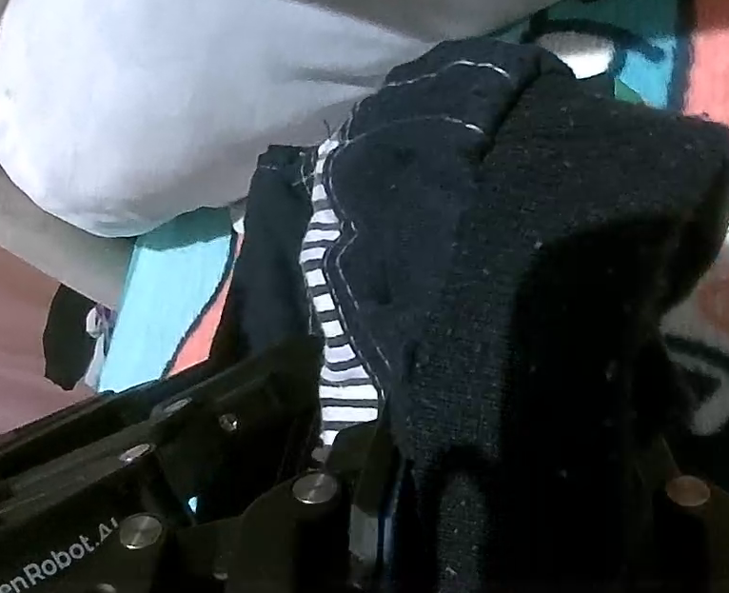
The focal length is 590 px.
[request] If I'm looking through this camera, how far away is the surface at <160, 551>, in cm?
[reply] Depth: 7.4 cm.
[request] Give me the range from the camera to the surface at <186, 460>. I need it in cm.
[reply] 12.1 cm, roughly.
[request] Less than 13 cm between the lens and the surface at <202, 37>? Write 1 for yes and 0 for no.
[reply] 0
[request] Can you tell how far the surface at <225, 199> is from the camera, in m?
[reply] About 0.321 m from the camera.
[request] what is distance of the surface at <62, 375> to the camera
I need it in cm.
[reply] Looks like 113.4 cm.
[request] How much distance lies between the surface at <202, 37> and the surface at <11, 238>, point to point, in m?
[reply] Approximately 0.345 m.
